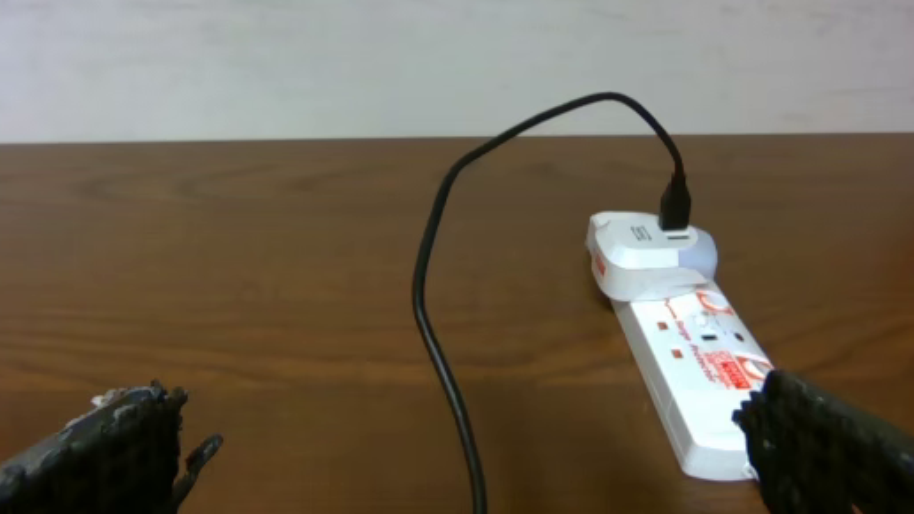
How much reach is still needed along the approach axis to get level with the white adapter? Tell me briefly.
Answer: 177 mm ahead.
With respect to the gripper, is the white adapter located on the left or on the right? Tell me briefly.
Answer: Hmm, right.
